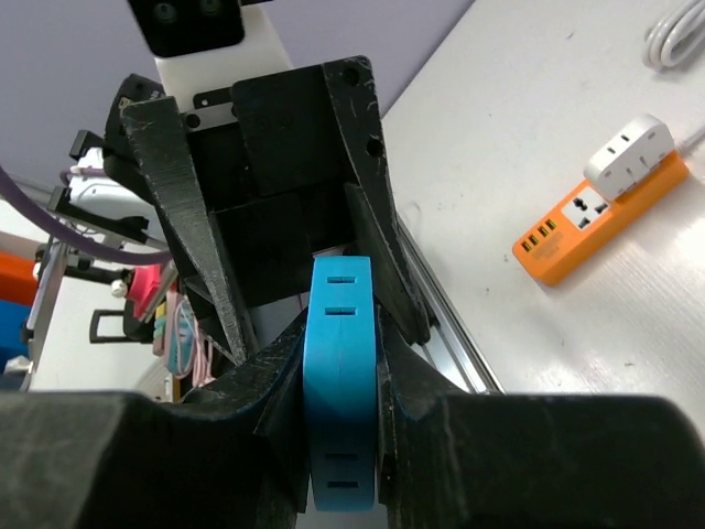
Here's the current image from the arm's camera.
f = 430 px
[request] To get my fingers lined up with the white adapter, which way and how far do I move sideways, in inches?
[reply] right: 8.5
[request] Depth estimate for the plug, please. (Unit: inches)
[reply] 3.7
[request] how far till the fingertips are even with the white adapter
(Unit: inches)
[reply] 8.0
